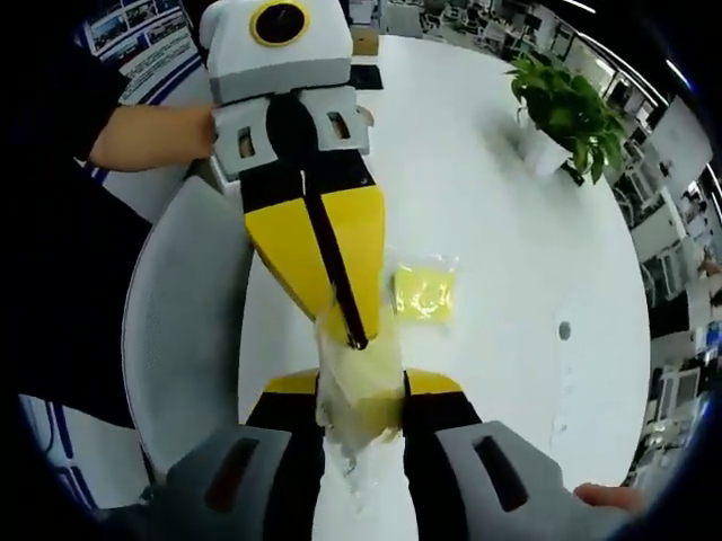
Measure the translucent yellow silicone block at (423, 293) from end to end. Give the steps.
True size ~ 7.6 cm
Opposite edges: (422, 320), (424, 267)
Apparent size = sqrt((424 - 422)**2 + (320 - 267)**2) = 53 px
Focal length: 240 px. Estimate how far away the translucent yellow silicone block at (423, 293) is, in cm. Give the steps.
Depth = focal length * true size / apparent size = 240 * 7.6 / 53 = 34.4 cm
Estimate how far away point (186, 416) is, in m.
0.218
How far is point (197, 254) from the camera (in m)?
0.292
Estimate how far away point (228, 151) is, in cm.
8.9
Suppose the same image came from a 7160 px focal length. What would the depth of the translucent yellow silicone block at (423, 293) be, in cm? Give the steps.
Depth = focal length * true size / apparent size = 7160 * 7.6 / 53 = 1026.7 cm
